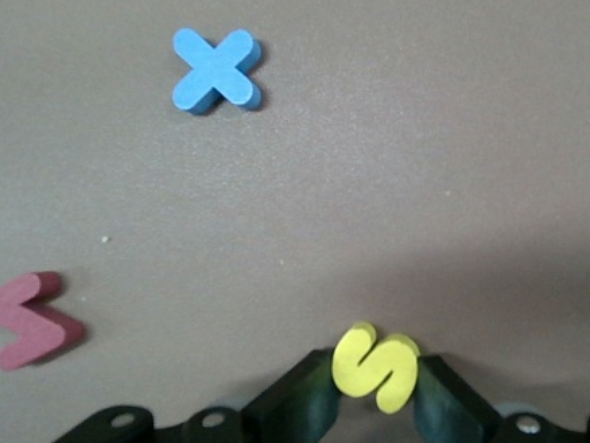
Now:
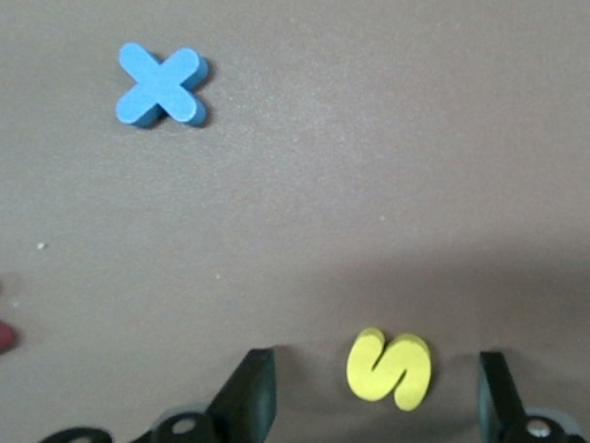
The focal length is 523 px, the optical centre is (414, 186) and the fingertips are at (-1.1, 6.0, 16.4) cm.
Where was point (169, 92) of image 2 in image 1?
[224, 75]
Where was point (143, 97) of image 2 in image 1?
[199, 82]
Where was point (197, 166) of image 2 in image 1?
[255, 150]
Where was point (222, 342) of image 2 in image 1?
[290, 329]
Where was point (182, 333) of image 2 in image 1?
[249, 321]
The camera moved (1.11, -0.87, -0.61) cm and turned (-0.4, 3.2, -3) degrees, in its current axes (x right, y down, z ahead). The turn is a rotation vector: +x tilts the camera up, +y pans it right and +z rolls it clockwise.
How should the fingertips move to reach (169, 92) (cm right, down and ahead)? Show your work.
Match in image 1: (224, 75)
Lens distortion: small
Corrected for the turn = (224, 75) rotated by (0.4, -3.2, 3) degrees = (196, 58)
Parallax in y = 58 - 92 = -34 px
Pixels from centre = 58 - 186 = -128 px
Depth = (focal length * move down - pixels from centre * move ahead) / parallax = (523 * (-0.87) - (-128) * (-0.61)) / (-34) = (-455.01 - 78.08) / (-34) = -533.09 / (-34) = 15.7 cm
Right of the camera = (x - centre x) * depth / focal length = (169 - 414) * 15.7 / 523 = -7.4 cm
Down from the camera = (y - centre y) * depth / focal length = (92 - 186) * 15.7 / 523 = -2.8 cm
Offset = (right, down, depth) - fingertips = (-7.4, -2.8, 15.7) - (-1.1, 6.0, 16.4) = (-6.3, -8.8, -0.7) cm
Between the fingers? no
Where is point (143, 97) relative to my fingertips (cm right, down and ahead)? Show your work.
Match in image 1: (199, 82)
Lens distortion: small
Corrected for the turn = (199, 82) rotated by (0.4, -3.2, 3) degrees = (170, 63)
Parallax in y = 63 - 97 = -34 px
Pixels from centre = 63 - 186 = -123 px
Depth = (focal length * move down - pixels from centre * move ahead) / parallax = (523 * (-0.87) - (-123) * (-0.61)) / (-34) = (-455.01 - 75.03) / (-34) = -530.04 / (-34) = 15.6 cm
Right of the camera = (x - centre x) * depth / focal length = (143 - 414) * 15.6 / 523 = -8.1 cm
Down from the camera = (y - centre y) * depth / focal length = (97 - 186) * 15.6 / 523 = -2.7 cm
Offset = (right, down, depth) - fingertips = (-8.1, -2.7, 15.6) - (-1.1, 6.0, 16.4) = (-7.0, -8.7, -0.8) cm
Between the fingers? no
